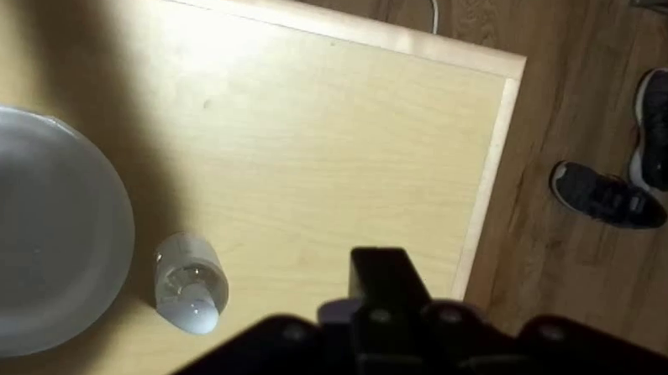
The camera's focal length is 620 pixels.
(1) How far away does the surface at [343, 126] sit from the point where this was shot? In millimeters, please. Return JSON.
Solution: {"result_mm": 591}
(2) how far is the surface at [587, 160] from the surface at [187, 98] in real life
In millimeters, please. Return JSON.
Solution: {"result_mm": 1373}
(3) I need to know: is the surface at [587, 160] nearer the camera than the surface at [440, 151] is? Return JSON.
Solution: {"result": false}
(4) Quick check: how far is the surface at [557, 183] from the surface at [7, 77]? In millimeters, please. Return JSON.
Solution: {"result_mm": 1413}
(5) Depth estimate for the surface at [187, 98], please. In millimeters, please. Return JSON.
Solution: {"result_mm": 538}
